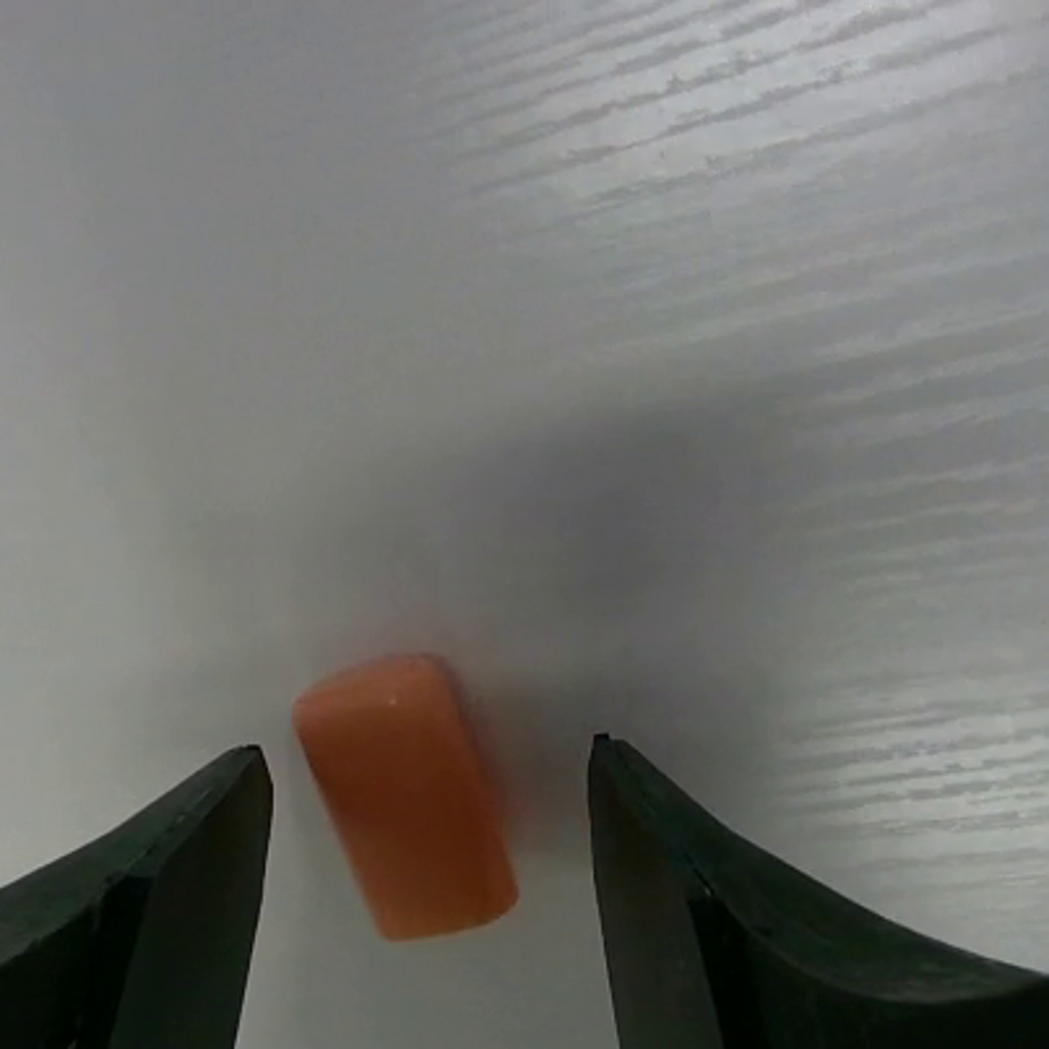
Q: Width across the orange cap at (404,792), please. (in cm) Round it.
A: About 3 centimetres.
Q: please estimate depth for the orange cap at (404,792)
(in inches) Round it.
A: Approximately 6 inches.
